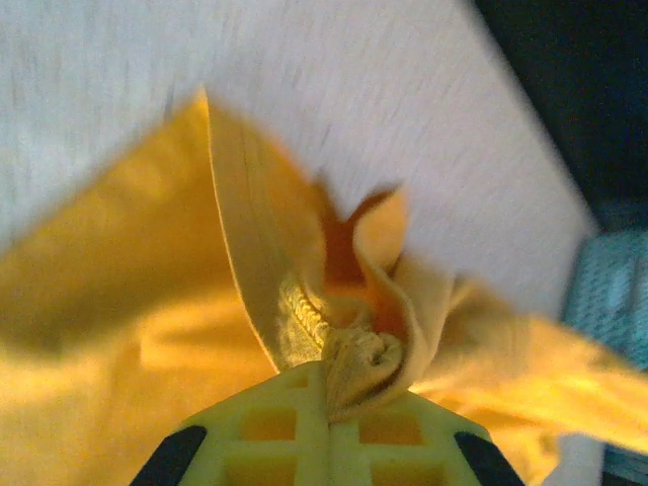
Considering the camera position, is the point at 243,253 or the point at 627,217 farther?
the point at 627,217

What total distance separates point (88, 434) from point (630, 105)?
55.4cm

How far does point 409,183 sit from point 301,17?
135 millimetres

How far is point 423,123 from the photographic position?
1.005 ft

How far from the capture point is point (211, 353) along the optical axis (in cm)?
17.2

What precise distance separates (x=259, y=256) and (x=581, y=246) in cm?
59.1

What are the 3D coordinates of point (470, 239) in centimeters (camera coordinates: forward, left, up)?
(35.8, -13.3, 0.3)

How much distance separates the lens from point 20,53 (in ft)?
0.451

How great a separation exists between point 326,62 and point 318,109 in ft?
0.102

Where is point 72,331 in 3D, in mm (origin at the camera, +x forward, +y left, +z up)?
(146, 94, -33)

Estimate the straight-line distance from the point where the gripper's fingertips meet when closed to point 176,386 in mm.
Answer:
100

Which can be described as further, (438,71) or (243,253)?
(438,71)

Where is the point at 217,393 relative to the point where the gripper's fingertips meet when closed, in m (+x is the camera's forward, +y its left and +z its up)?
(0.079, 0.048, -0.032)

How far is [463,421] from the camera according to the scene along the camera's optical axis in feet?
0.215

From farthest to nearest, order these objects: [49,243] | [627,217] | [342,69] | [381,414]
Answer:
[627,217], [342,69], [49,243], [381,414]

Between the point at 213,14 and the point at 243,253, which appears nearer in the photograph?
the point at 243,253

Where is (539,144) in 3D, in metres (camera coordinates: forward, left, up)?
(0.473, -0.260, 0.119)

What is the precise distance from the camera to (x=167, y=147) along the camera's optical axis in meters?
0.172

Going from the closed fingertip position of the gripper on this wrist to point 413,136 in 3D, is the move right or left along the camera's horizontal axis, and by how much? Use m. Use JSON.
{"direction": "right", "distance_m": 0.066}

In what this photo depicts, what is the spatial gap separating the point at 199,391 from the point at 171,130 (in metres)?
0.115

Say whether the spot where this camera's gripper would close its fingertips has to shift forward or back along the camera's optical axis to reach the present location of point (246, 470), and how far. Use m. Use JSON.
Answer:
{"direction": "back", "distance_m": 0.034}

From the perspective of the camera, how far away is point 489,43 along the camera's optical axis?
384 mm

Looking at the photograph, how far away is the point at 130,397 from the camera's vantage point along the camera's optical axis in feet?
0.515

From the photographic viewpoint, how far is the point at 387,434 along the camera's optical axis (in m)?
0.071

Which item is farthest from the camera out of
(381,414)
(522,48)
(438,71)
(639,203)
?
(639,203)

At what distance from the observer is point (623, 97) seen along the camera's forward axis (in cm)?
41.9

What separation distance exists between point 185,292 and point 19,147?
0.079 metres
